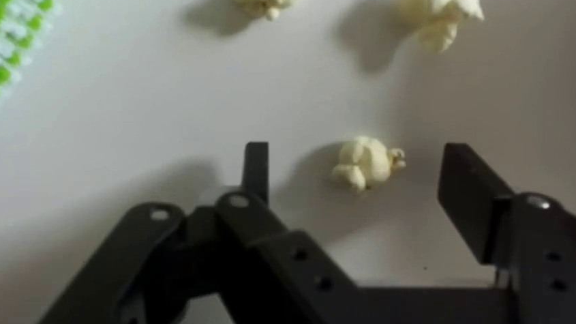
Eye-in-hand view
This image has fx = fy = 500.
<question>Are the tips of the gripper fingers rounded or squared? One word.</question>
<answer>squared</answer>
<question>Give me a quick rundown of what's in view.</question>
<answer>A black two-finger gripper is open over a pale, smooth surface, with a piece of popcorn between its fingers. Two more pieces are partly cut off at the top edge. Something bright green and white with a bumpy or mesh-like texture pokes in at the top left corner.</answer>
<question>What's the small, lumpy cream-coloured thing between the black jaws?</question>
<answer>a piece of popcorn</answer>
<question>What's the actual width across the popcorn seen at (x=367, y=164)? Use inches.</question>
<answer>0.7 in</answer>
